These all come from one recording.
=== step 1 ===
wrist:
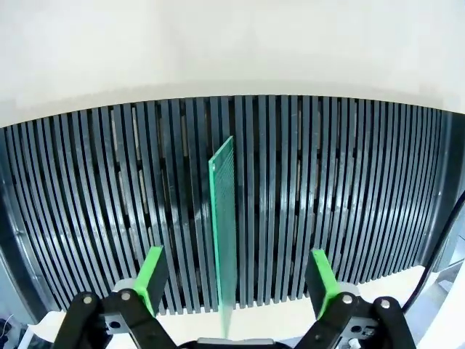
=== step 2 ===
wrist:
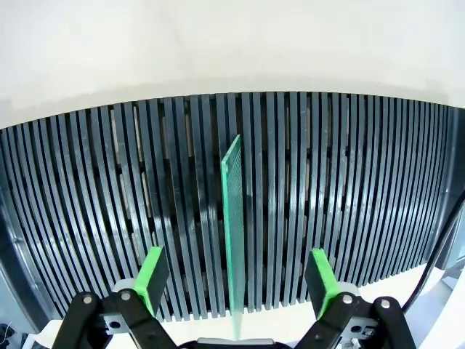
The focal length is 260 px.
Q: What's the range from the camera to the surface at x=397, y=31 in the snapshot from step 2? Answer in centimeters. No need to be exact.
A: Around 17 cm.
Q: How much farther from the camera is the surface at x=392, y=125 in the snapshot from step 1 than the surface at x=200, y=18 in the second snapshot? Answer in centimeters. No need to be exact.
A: 3 cm.
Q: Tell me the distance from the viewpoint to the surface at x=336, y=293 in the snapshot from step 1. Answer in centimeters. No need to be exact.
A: Around 11 cm.
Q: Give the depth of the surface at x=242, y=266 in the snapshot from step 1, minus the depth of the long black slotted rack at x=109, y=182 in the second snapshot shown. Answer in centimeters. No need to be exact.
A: 4 cm.
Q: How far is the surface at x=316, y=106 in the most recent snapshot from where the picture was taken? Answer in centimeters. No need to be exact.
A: Around 16 cm.
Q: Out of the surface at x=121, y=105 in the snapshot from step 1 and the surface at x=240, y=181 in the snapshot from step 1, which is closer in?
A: The surface at x=121, y=105 in the snapshot from step 1.
